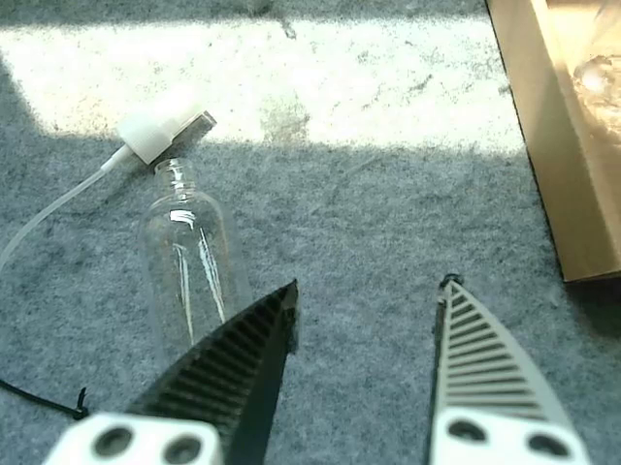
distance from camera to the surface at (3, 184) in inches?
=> around 8.9 inches
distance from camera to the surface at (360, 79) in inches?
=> around 8.6 inches
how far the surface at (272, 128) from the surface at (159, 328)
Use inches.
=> around 4.3 inches
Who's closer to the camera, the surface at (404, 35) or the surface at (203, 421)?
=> the surface at (203, 421)
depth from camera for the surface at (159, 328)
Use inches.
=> around 7.9 inches
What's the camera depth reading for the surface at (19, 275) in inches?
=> around 8.4 inches
